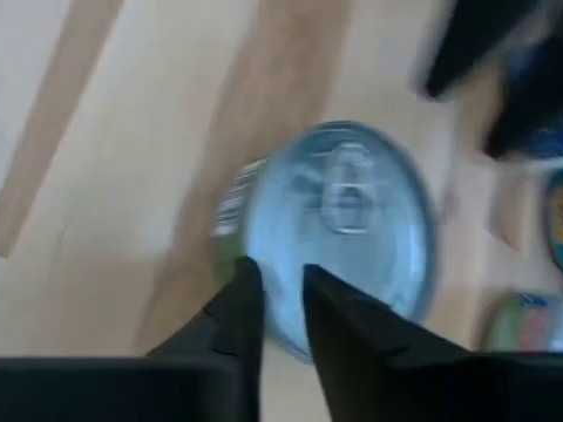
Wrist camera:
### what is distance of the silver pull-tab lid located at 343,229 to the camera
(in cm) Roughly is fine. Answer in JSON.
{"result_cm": 13}

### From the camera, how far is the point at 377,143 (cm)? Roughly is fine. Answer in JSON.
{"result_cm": 14}

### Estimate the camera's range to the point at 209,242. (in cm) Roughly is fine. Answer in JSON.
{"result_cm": 14}

